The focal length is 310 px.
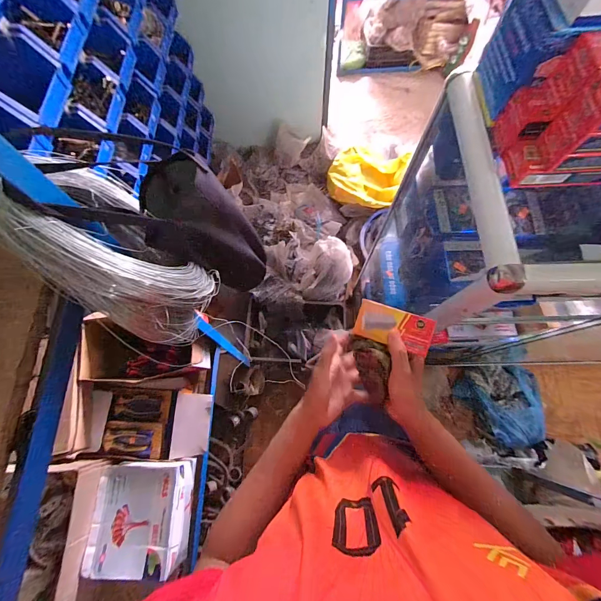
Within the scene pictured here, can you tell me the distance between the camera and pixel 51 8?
65.1 centimetres

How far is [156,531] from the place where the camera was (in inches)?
25.21

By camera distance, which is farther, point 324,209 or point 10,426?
point 324,209

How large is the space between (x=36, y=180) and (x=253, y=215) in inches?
52.36

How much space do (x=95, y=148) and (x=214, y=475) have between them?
1.148 m

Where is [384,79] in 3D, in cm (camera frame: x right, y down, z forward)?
(60.2, -158.0, 223.7)

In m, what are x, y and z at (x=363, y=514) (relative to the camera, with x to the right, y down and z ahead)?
(0.072, 0.244, 0.358)

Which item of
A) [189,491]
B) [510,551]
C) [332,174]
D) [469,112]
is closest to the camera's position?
[510,551]

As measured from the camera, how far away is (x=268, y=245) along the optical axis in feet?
4.991

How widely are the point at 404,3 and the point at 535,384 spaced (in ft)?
7.896

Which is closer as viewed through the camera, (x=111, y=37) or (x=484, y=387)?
(x=111, y=37)

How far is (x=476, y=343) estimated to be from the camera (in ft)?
3.999

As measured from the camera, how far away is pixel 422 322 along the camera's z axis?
448mm

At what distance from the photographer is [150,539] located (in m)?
0.636

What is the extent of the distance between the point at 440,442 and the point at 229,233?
432mm

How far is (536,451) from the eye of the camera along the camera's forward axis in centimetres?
141.6

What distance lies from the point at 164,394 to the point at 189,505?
0.823 feet

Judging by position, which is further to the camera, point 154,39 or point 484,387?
point 484,387

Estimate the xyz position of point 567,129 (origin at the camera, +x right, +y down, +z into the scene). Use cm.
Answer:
(32.4, -20.8, 37.9)

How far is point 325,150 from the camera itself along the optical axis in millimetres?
1750

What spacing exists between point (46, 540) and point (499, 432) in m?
1.624

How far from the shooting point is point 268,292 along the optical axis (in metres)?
1.419

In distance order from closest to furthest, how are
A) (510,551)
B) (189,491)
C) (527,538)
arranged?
(510,551), (527,538), (189,491)
